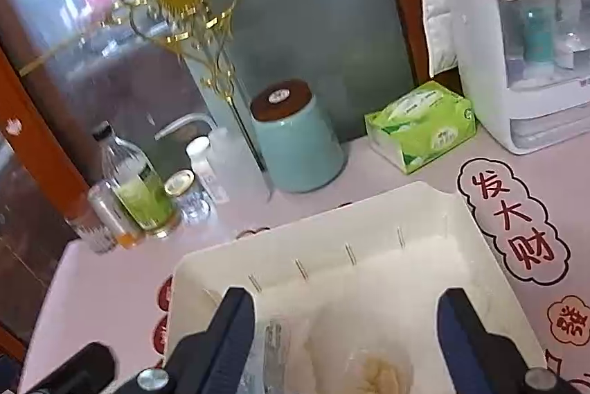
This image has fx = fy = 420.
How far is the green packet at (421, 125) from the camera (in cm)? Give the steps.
Physical size ~ 9.8 cm
Edges: (405, 95), (438, 156)
Size in the image = sqrt((438 - 405)**2 + (156 - 95)**2) = 69 px
Depth = focal length * physical size / size in the image = 420 * 9.8 / 69 = 59.7 cm
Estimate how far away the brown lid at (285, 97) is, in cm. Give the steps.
Physical size ~ 8.7 cm
Edges: (251, 111), (310, 89)
Size in the image = sqrt((310 - 251)**2 + (111 - 89)**2) = 63 px
Depth = focal length * physical size / size in the image = 420 * 8.7 / 63 = 58.0 cm
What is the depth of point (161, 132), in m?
0.646
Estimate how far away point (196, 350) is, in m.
0.089
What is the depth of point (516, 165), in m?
0.540
